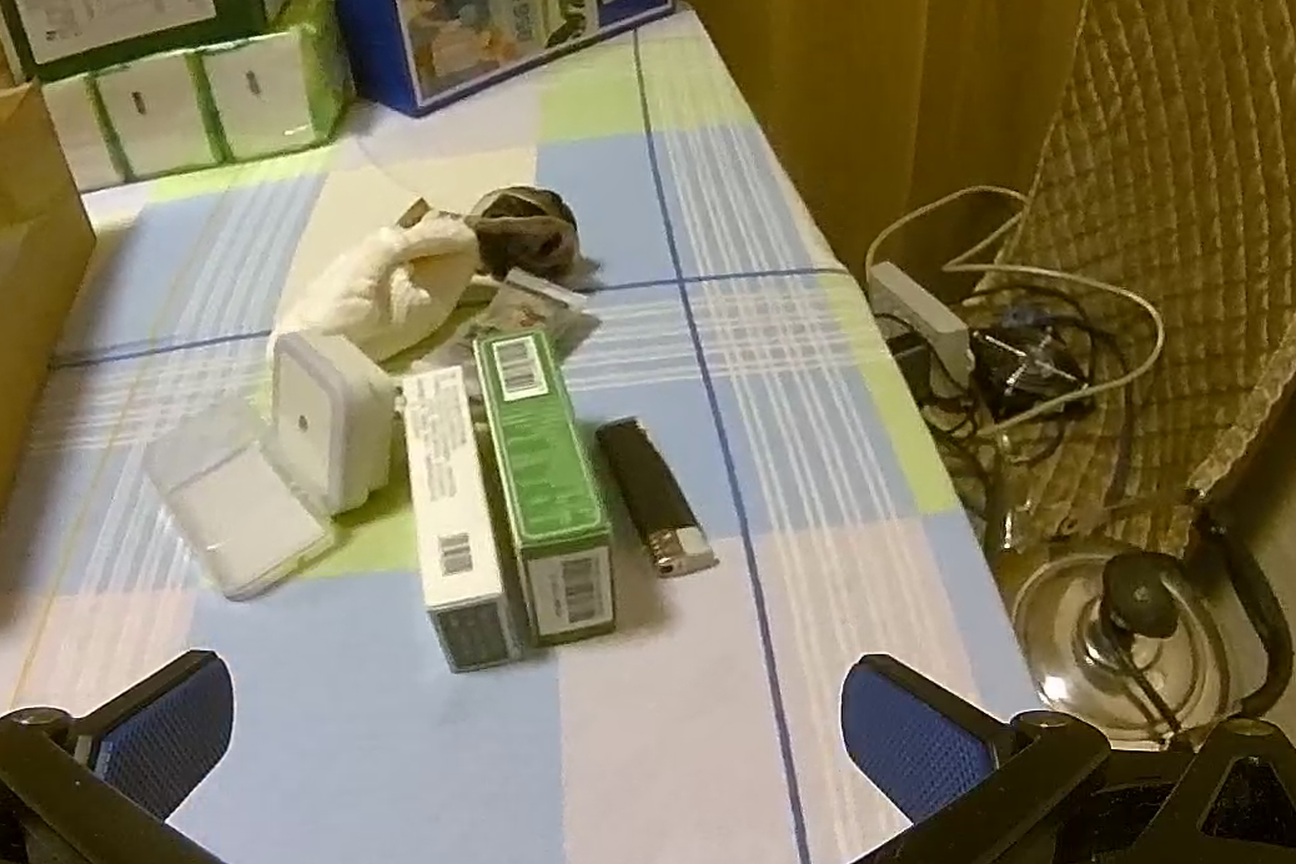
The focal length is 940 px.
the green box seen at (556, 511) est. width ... 3.1 centimetres.
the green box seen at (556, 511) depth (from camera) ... 30.3 centimetres.
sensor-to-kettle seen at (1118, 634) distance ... 43.6 centimetres.
